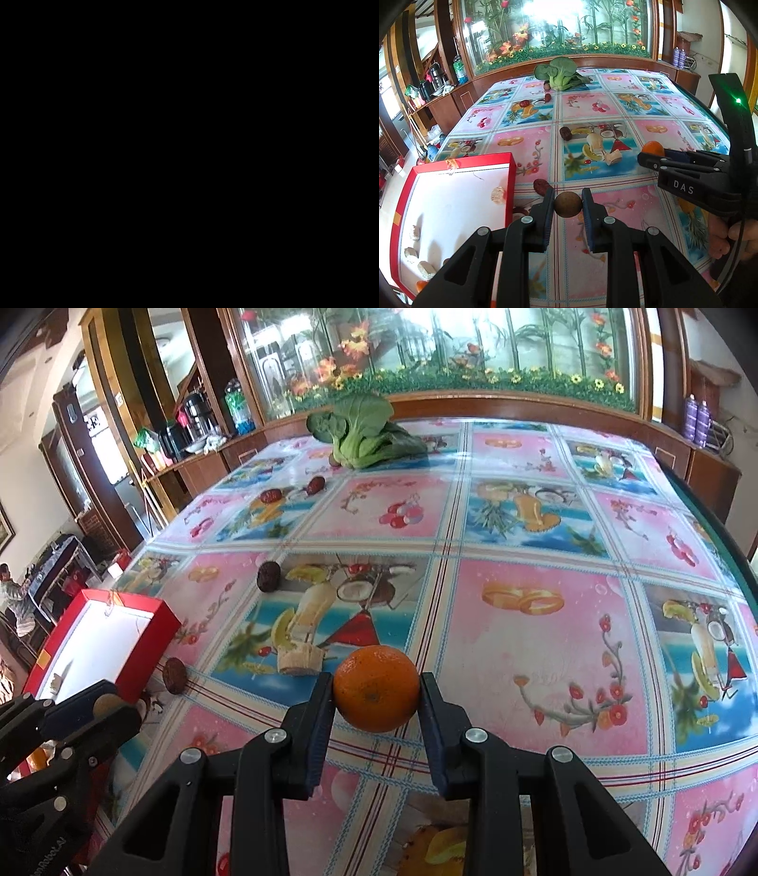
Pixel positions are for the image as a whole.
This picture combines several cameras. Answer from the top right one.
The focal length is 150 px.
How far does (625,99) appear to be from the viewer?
1.114 feet

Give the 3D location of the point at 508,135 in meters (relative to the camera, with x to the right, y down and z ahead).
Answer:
(-0.115, -0.042, 0.273)

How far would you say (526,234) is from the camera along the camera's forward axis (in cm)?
6.9

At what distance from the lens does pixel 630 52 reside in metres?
1.009

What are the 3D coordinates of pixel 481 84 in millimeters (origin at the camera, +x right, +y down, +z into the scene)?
(-806, -671, 1081)

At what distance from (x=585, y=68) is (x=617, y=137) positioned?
1.107 metres

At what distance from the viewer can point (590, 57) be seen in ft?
3.310

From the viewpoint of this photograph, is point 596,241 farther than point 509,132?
No

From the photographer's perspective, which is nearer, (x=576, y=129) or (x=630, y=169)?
(x=630, y=169)

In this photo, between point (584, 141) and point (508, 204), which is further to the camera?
point (584, 141)

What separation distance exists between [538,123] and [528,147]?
68mm

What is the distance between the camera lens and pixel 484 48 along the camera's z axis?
35.32 inches

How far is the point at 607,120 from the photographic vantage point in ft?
0.911

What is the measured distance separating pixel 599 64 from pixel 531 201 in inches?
49.53

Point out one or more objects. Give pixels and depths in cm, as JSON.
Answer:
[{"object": "small brown fruit", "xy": [567, 204], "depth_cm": 10.6}]

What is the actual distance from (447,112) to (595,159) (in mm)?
1566

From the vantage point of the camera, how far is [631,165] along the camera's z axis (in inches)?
7.81

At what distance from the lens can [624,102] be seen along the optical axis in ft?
1.081
